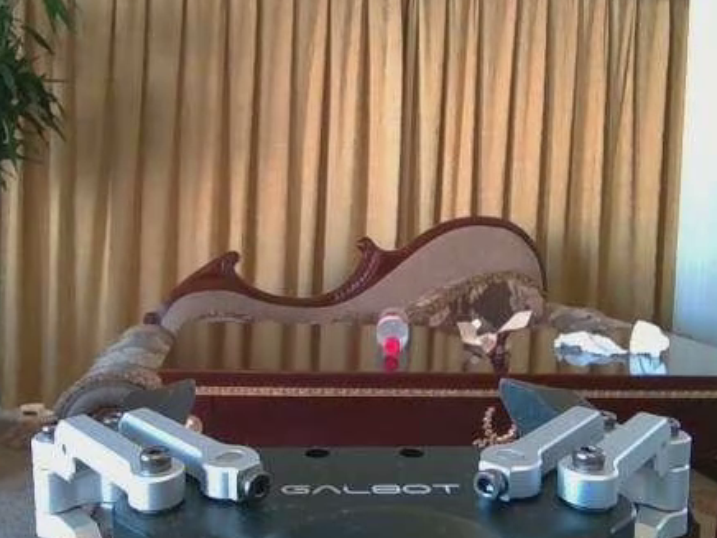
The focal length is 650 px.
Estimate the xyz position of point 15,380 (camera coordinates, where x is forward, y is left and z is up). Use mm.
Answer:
(3008, 1638, -536)

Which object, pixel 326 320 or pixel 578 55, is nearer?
pixel 326 320

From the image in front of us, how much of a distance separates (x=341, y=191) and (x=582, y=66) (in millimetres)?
1469

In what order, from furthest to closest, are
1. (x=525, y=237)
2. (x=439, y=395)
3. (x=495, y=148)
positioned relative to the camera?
(x=495, y=148) → (x=525, y=237) → (x=439, y=395)

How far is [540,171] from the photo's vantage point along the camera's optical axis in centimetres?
346.5

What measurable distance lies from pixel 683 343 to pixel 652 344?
19.1cm

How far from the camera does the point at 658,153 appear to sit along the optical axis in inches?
138.82

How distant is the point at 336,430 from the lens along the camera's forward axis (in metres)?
1.11

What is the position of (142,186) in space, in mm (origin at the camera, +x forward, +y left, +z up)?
(3055, 1045, 397)

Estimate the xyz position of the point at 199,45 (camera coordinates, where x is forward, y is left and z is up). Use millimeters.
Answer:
(3041, 766, 1080)

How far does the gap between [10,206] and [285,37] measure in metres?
1.53

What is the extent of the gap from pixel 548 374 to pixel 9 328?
8.682 feet

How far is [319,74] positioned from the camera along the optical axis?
316.4cm

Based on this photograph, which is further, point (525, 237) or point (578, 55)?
point (578, 55)

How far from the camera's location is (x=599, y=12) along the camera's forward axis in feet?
11.28

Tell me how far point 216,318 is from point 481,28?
2056mm

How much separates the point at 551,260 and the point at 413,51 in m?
1.30

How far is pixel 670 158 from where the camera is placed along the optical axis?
354.4 centimetres

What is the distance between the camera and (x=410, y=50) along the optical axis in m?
3.27

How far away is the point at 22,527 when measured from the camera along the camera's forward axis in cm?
209.5

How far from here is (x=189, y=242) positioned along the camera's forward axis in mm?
3121

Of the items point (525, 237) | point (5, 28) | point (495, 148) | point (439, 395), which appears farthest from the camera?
point (495, 148)

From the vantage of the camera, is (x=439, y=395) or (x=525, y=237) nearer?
(x=439, y=395)
